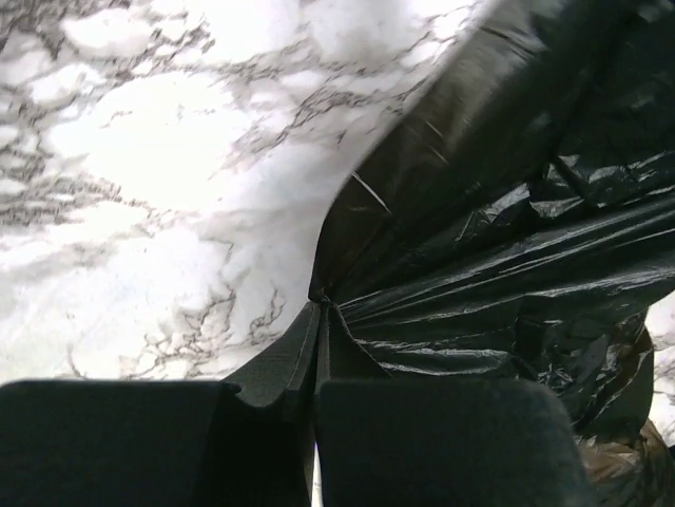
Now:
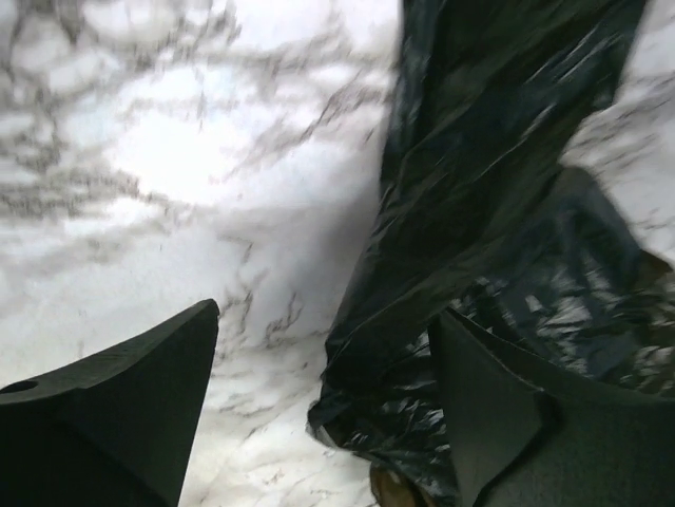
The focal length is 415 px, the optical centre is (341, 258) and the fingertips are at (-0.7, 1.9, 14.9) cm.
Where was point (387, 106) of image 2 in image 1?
[357, 109]
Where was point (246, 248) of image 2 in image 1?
[228, 248]
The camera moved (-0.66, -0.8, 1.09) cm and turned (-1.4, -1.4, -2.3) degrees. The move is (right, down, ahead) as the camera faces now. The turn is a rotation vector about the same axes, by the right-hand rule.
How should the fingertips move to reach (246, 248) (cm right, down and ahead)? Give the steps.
In image 1: (228, 248)
Lens distortion: small
Without the rotation = (228, 248) rotated by (1.4, 1.4, 2.3) degrees = (239, 234)
Shift in y = 234 - 248 = -14 px
Pixels from centre = 234 - 258 = -24 px
Depth = (focal length * move down - pixels from centre * move ahead) / shift = (415 * (-0.8) - (-24) * 1.09) / (-14) = (-332 - (-26.16)) / (-14) = -305.84 / (-14) = 21.8 cm
Right of the camera = (x - centre x) * depth / focal length = (246 - 341) * 21.8 / 415 = -5.0 cm
Down from the camera = (y - centre y) * depth / focal length = (248 - 258) * 21.8 / 415 = -0.5 cm
From the fingertips = (right, down, depth) - fingertips = (-5.0, -0.5, 21.8) - (-0.7, 1.9, 14.9) = (-4.3, -2.4, 6.9) cm
Would the fingertips close on that exact spot? no
